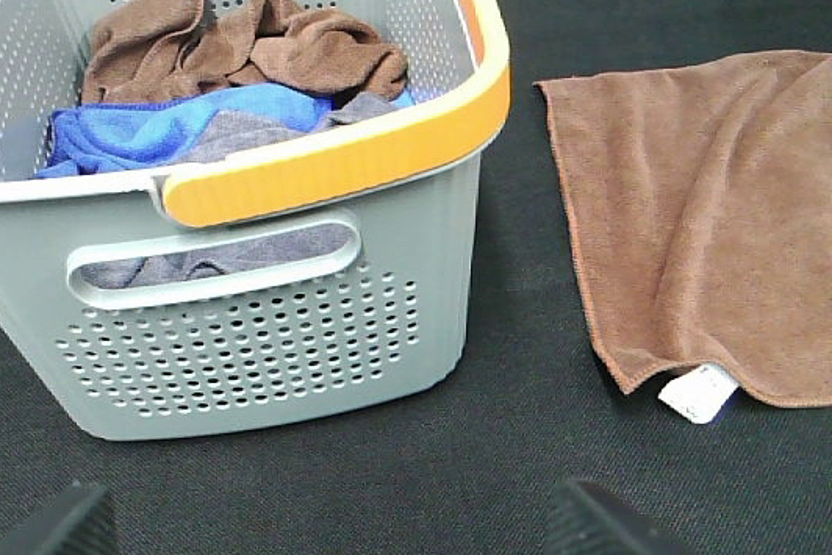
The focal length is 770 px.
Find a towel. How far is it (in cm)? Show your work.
Location: (160, 49)
Edge pixels: (93, 47), (399, 49)
Apparent size = √((399 - 93)² + (49 - 47)²) = 306 px
Real size ≈ 22.7 cm
Depth = focal length × real size / apparent size = 770 × 22.7 / 306 = 57.1 cm
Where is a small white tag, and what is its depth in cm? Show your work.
Location: (701, 391)
Edge pixels: (680, 413), (717, 366)
Apparent size = √((717 - 680)² + (413 - 366)²) = 60 px
Real size ≈ 3.1 cm
Depth = focal length × real size / apparent size = 770 × 3.1 / 60 = 39.8 cm
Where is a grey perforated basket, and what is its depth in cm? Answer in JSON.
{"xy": [340, 330], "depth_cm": 37.2}
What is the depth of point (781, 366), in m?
0.42
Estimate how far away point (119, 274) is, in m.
0.40
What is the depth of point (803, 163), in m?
0.52
